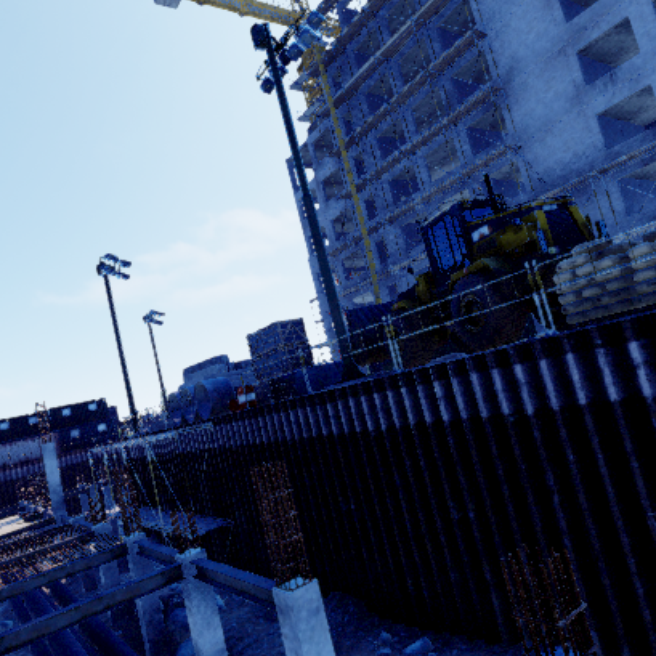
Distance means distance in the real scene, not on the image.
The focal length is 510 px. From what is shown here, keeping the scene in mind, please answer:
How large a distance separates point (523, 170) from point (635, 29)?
8840 mm

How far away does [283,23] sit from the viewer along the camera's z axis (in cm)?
6698

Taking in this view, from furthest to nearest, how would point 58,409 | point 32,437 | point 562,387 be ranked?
point 58,409, point 32,437, point 562,387

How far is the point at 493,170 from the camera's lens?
3629 cm

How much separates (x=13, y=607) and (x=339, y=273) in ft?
119

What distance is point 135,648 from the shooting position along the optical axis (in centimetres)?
1841

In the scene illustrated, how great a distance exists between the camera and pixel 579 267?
9.95 meters

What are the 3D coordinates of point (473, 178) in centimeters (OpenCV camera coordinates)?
(1022, -1055, 3751)

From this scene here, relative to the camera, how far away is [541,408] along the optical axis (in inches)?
381

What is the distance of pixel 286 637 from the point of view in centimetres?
887

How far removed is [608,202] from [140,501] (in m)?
32.3

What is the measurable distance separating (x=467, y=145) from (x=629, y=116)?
9.74 metres

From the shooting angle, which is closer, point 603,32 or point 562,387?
point 562,387

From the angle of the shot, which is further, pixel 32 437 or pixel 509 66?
pixel 32 437

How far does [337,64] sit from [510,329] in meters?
39.0

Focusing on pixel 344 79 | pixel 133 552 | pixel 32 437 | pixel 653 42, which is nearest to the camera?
pixel 133 552

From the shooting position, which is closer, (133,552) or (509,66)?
(133,552)

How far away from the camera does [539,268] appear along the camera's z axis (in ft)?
38.6

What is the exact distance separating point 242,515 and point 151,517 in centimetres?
846

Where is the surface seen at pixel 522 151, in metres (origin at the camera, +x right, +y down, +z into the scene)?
(12.47, -11.42, 34.57)

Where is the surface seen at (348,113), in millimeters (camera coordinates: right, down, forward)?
(1744, -19768, 48117)

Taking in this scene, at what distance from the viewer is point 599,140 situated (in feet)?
102

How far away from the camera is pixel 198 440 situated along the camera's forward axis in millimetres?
22049
